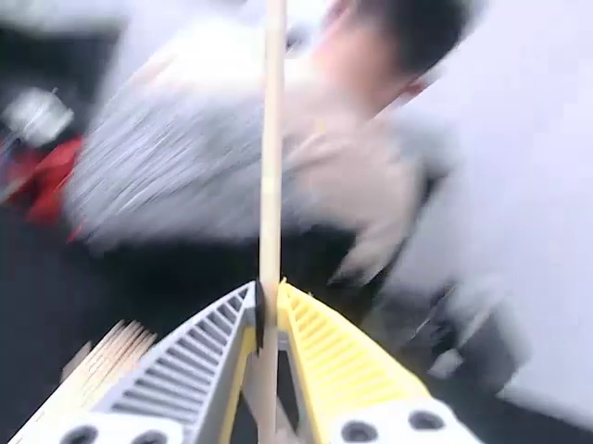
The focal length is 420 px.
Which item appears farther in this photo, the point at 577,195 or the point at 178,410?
the point at 577,195

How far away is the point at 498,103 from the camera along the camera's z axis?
877mm

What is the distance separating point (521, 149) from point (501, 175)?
6.5 centimetres

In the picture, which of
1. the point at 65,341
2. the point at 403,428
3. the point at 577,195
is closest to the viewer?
the point at 403,428

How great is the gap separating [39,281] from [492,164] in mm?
868

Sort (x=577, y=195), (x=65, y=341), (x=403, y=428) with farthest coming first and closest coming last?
(x=577, y=195), (x=65, y=341), (x=403, y=428)

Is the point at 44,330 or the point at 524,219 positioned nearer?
the point at 44,330

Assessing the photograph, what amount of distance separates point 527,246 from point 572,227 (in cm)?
9.2

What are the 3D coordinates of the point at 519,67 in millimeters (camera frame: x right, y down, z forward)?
(448, -309, 841)

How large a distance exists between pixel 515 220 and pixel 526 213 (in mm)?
27

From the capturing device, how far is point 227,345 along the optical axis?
0.10 meters

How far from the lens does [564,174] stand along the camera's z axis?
838mm

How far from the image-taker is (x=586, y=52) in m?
0.77

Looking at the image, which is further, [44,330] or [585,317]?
[585,317]

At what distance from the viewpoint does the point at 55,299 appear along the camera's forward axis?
52.5cm

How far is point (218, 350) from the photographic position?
3.82 inches

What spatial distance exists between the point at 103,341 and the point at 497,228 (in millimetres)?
817

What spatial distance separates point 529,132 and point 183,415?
3.128 ft

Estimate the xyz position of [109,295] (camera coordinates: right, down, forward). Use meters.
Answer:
(-0.245, 0.098, 0.554)

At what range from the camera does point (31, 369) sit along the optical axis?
1.406ft

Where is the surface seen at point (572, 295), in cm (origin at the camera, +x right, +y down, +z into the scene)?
(55.8, 15.0, 84.8)

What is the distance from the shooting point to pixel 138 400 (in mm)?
81

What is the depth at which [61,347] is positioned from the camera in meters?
0.46
